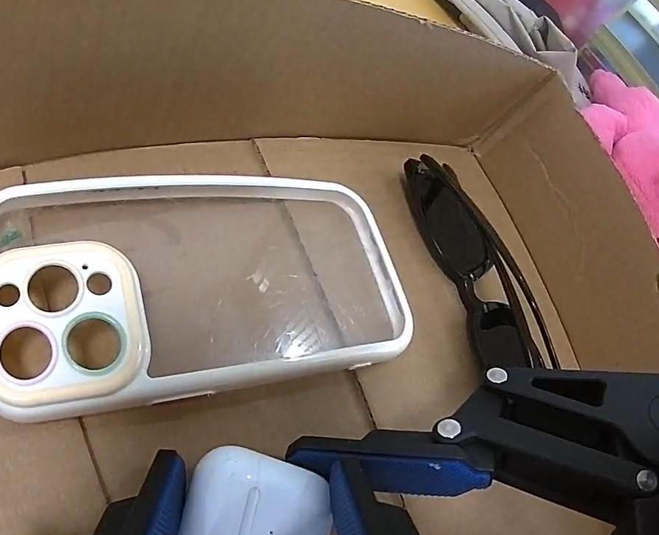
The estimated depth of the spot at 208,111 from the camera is 161 mm.
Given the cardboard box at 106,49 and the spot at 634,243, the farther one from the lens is the spot at 634,243.
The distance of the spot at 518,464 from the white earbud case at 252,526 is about 75 mm.
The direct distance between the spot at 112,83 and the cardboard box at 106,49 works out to 15 mm.
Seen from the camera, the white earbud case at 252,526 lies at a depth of 96 mm.
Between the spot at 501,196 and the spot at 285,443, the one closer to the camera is the spot at 285,443.
